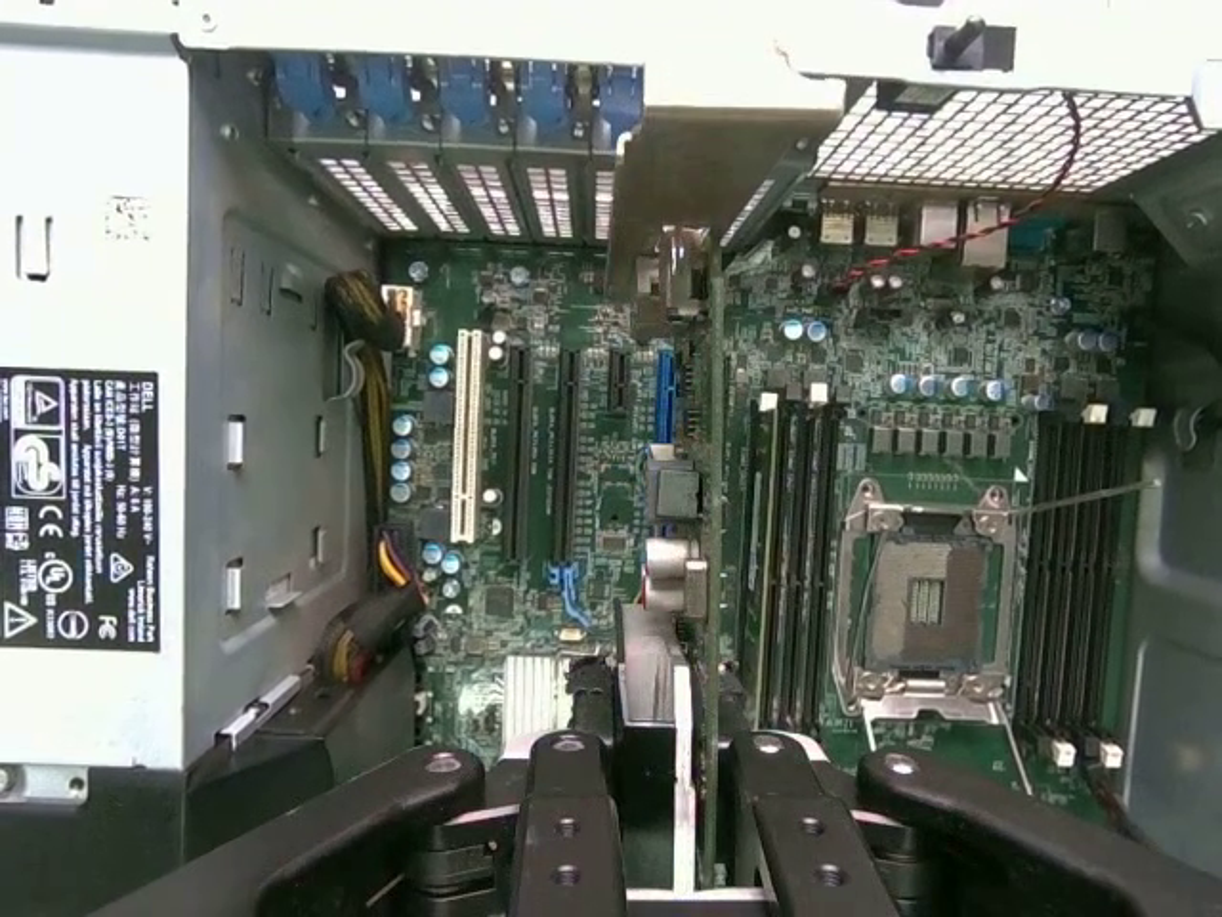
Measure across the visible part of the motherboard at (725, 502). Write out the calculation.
Actual size ≈ 31.6 cm
Edge pixels: (392, 489), (1132, 520)
Size in the image = √((1132 - 392)² + (520 - 489)²) = 741 px
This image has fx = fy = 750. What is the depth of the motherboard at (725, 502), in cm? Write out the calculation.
Distance from the camera = focal length × actual size / size in the image = 750 × 31.6 / 741 = 32.0 cm
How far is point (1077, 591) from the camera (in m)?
0.32
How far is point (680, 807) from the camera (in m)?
0.12
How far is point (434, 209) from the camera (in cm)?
26.6
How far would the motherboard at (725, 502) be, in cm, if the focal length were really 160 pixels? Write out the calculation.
Distance from the camera = focal length × actual size / size in the image = 160 × 31.6 / 741 = 6.8 cm
